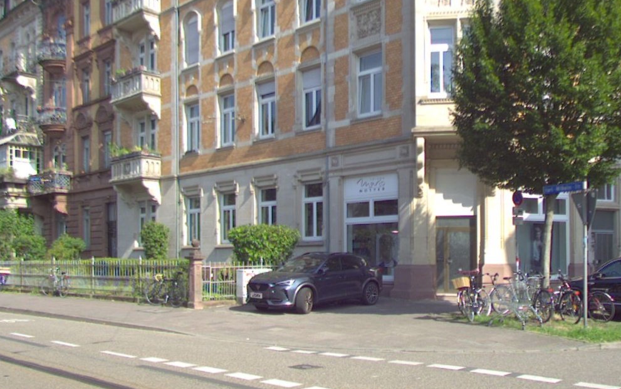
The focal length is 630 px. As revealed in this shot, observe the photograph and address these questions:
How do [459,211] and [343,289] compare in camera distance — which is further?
[459,211]

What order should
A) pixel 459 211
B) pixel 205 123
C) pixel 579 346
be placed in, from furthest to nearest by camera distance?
pixel 205 123, pixel 459 211, pixel 579 346

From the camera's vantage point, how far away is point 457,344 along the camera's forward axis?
10934 mm

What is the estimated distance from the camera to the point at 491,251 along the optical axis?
62.2 feet

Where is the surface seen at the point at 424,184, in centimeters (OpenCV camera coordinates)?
(358, -29, 1948)

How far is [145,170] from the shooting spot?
29.2 metres

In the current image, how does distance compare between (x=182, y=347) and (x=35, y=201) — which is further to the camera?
(x=35, y=201)

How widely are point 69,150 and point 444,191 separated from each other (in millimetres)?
24673

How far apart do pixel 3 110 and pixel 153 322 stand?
3499 cm

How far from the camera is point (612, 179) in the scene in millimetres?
13702

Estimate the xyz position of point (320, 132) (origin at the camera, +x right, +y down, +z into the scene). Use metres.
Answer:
(0.37, -2.15, 22.65)

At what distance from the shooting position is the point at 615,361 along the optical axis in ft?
29.1

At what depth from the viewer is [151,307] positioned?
17936mm

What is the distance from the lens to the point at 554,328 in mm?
12089

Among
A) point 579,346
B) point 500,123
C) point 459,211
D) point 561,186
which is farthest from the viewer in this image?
point 459,211

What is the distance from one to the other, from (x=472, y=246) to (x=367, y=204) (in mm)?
5236

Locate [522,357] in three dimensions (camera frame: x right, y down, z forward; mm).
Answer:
(3254, 2419, 9279)

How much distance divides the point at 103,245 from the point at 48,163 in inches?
319

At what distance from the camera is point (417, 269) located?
19.2 metres

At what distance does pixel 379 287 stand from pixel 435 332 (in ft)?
18.9

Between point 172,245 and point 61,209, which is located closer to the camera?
point 172,245

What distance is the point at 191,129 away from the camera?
29188mm

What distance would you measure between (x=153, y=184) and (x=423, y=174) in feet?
48.7
